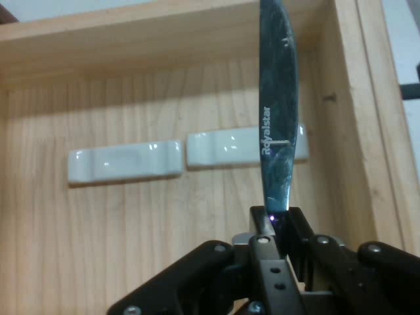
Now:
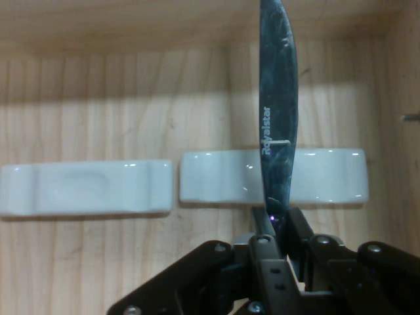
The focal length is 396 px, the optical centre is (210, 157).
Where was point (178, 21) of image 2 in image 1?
[180, 49]
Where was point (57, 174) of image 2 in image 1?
[105, 154]
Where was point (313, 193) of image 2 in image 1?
hidden
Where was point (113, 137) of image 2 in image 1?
[140, 128]
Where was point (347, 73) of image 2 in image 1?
hidden
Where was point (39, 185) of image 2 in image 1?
[94, 162]
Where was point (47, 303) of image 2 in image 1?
[103, 239]
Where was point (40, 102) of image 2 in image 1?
[90, 108]
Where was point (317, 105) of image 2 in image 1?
hidden
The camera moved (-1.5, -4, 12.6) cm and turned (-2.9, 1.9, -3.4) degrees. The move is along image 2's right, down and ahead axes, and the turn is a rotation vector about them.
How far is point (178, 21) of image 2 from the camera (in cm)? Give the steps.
In image 1: (180, 49)
Lens distortion: small
With the camera's turn undone = (180, 49) rotated by (2.9, -1.9, 3.4) degrees = (173, 25)
Disparity in x = 173 - 178 = -5 px, too small to triangulate
Estimated depth ~ 24.2 cm
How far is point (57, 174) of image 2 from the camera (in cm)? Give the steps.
In image 1: (105, 154)
Lens distortion: small
With the camera's turn undone = (105, 154) rotated by (2.9, -1.9, 3.4) degrees = (92, 127)
Disparity in y = 127 - 174 = -47 px
Pixels from centre = 127 - 157 = -30 px
Depth = (focal length * move down - pixels from centre * move ahead) / disparity = (396 * (-4) - (-30) * 12.6) / (-47) = (-1584 - (-378)) / (-47) = -1206 / (-47) = 25.7 cm
